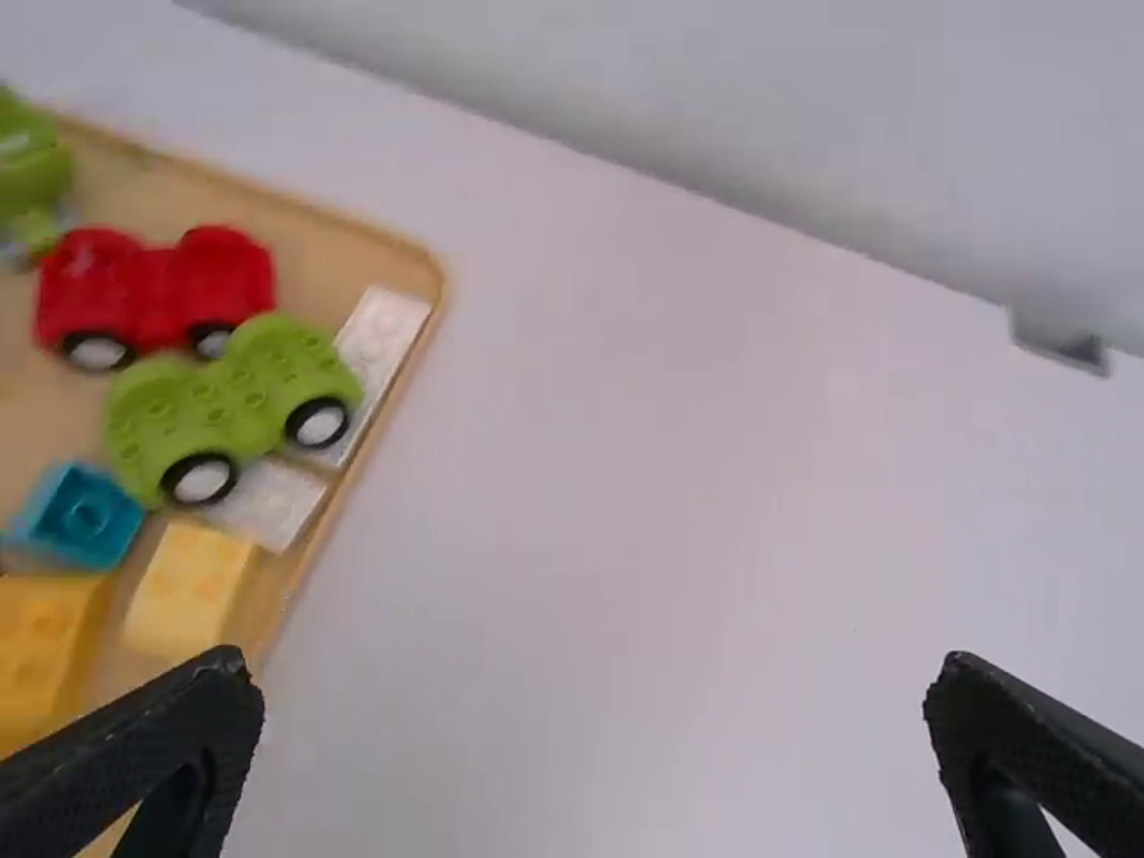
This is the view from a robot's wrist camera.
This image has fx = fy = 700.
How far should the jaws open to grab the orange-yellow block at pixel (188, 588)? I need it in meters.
0.033 meters.
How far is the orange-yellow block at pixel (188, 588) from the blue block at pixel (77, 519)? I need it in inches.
2.0 inches.
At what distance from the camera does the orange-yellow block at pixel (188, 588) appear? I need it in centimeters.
25.1 centimeters.
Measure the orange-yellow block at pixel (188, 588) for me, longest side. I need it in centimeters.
4.7 centimeters.
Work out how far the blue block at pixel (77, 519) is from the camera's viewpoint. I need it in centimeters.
25.6 centimeters.
